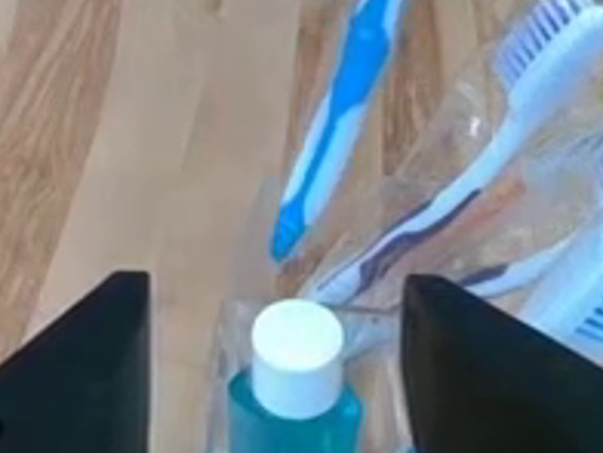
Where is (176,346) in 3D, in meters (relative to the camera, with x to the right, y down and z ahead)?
(-0.046, 0.043, 0.362)

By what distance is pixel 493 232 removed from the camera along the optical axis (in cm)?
24.8

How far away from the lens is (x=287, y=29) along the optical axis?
51.5cm

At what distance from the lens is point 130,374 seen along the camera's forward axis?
88 millimetres

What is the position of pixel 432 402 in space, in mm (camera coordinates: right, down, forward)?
(12, 16, 96)

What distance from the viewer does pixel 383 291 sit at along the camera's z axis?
11.12 inches

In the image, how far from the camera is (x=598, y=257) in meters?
0.17

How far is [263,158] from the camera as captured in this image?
44.0 centimetres

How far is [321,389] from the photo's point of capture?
24.9 cm

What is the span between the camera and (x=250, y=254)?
1.304ft

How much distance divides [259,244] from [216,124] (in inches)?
3.07

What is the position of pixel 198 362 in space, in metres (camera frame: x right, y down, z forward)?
(-0.038, 0.047, 0.358)

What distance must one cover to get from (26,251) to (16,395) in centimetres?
32.8

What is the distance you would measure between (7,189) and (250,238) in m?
0.11

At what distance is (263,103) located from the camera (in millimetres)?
468
